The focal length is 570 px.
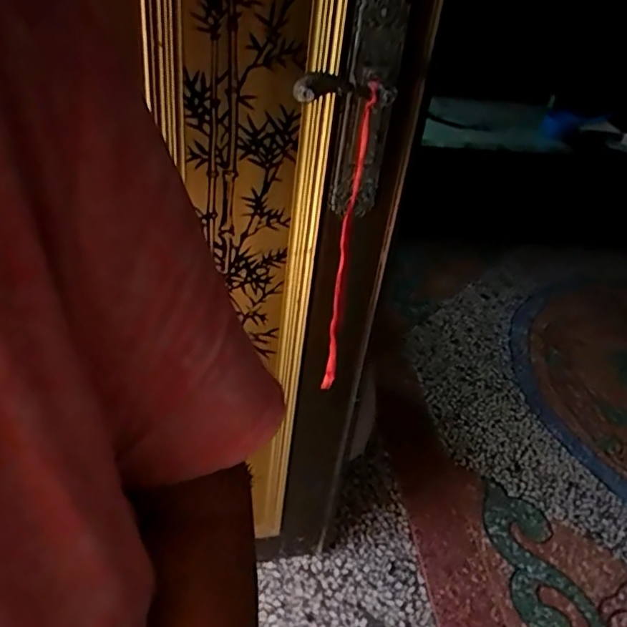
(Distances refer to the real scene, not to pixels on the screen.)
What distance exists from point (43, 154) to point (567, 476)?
5.238 ft

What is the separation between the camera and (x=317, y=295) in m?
0.82

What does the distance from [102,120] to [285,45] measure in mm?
495

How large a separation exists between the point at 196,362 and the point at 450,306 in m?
1.79

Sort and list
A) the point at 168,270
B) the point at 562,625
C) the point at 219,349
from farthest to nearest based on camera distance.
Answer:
the point at 562,625
the point at 219,349
the point at 168,270

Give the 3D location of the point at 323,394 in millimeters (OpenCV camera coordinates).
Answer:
(15, 126, 894)

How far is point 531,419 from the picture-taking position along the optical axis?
5.313 ft

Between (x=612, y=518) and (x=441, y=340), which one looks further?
(x=441, y=340)

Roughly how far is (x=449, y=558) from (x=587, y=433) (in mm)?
581

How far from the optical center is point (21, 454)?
16.8cm

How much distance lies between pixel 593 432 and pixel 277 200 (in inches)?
50.29

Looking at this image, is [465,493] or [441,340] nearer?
[465,493]

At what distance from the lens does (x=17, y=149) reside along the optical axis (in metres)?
0.16

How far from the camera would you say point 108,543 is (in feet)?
0.63

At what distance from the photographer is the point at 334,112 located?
677mm

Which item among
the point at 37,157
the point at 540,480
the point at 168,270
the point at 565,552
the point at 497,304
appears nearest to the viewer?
the point at 37,157

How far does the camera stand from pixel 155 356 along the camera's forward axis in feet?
0.69

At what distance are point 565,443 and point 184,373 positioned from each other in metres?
1.58

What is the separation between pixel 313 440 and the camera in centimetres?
99.4

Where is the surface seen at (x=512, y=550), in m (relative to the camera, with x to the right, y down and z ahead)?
(0.458, 0.546, 1.319)

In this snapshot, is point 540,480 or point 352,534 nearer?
point 352,534

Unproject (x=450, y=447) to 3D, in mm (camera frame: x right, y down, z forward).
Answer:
(366, 359, 1528)

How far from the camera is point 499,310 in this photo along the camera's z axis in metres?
1.98
